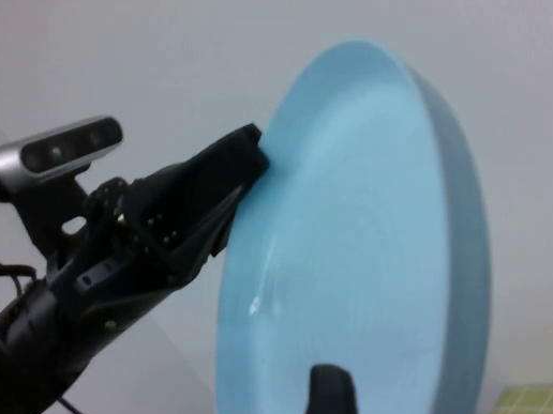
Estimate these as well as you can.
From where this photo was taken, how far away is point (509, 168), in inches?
23.2in.
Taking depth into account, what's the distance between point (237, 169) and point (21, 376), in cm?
17.4cm.
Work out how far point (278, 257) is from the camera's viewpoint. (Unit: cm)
30.3cm.
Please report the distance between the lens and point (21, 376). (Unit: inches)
13.9in.
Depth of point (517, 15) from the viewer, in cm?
49.2cm.
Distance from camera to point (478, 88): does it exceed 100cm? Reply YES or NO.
NO.
